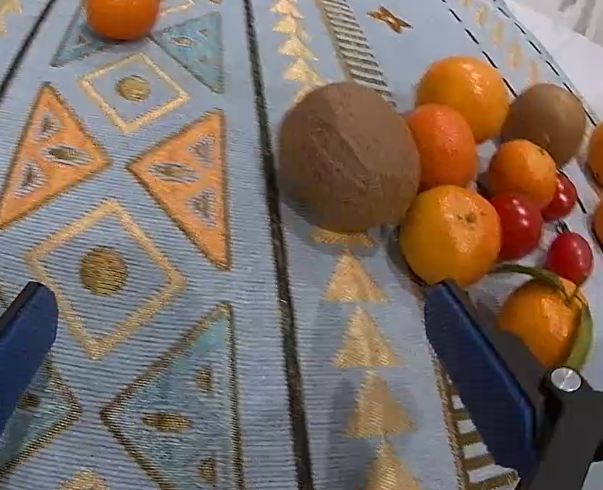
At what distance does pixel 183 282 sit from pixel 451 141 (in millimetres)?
128

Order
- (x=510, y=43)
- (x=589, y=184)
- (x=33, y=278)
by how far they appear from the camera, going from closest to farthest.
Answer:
1. (x=33, y=278)
2. (x=589, y=184)
3. (x=510, y=43)

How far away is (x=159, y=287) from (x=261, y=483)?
0.245 feet

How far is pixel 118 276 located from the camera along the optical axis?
146 millimetres

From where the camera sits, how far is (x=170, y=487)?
0.378ft

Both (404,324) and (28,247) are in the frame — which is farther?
(404,324)

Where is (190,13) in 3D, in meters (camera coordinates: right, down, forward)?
(-0.068, -0.145, 0.249)

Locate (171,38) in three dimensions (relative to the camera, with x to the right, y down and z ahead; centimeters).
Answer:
(-7.3, -11.7, 22.8)

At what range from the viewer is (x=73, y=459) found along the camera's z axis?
0.109 m

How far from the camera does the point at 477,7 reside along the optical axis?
17.66 inches

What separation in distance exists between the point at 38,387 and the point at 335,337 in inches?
4.02

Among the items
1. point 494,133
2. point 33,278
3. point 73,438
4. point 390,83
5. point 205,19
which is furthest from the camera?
point 390,83

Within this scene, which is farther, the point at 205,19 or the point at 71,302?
the point at 205,19

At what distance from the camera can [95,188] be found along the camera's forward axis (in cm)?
16.0

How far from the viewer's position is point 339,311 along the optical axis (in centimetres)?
16.9

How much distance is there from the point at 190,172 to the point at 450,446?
0.499ft

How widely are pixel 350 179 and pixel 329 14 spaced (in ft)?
0.673

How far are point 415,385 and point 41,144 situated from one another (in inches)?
7.00

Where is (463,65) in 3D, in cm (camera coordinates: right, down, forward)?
(8.9, -9.1, 21.4)

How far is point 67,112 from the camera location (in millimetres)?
174

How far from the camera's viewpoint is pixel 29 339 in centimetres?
9.1

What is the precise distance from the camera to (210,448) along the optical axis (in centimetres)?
12.6

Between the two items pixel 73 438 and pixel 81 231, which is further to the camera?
pixel 81 231
